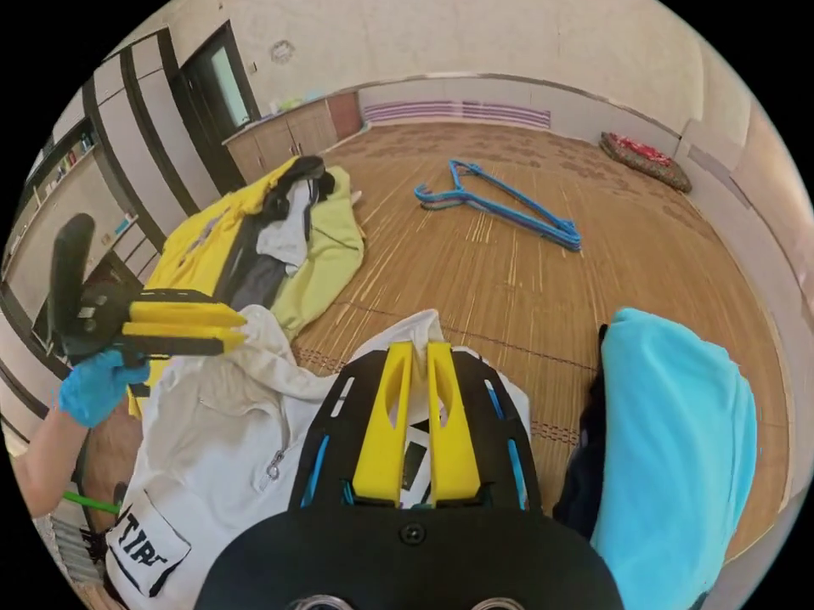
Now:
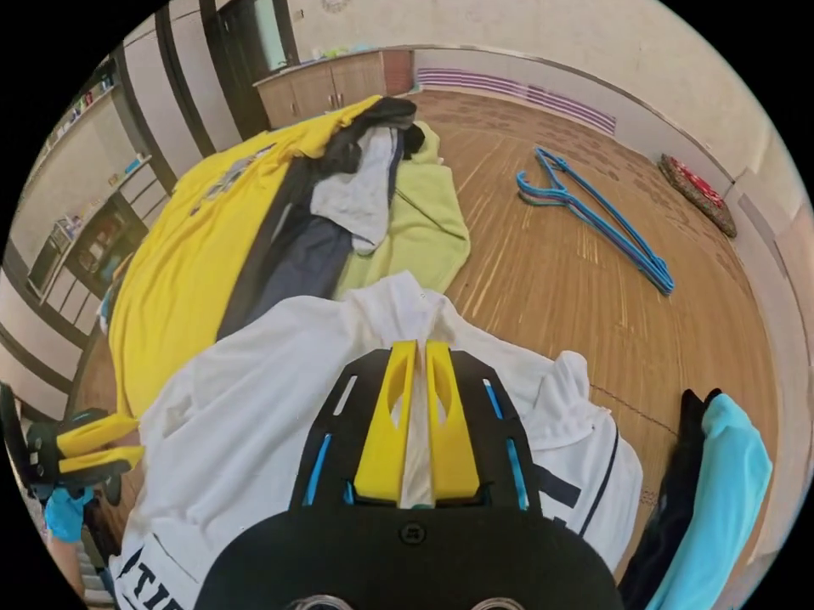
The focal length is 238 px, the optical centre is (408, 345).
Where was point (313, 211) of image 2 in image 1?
[258, 251]
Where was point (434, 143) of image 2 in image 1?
[345, 182]
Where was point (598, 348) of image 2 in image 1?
[474, 306]
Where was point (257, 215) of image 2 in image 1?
[222, 260]
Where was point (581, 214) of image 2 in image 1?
[479, 205]
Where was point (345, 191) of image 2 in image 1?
[278, 233]
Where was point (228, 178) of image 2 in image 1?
[204, 235]
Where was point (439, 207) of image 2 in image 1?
[342, 231]
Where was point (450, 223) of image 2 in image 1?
[350, 240]
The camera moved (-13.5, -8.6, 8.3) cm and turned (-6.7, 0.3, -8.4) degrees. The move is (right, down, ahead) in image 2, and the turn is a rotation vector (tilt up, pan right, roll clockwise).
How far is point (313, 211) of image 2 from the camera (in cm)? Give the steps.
Same point in image 1: (258, 251)
Lens distortion: too large to triangulate
Depth ≈ 28.2 cm
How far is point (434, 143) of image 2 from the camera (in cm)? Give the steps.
Same point in image 1: (345, 182)
Lens distortion: too large to triangulate
Depth ≈ 33.6 cm
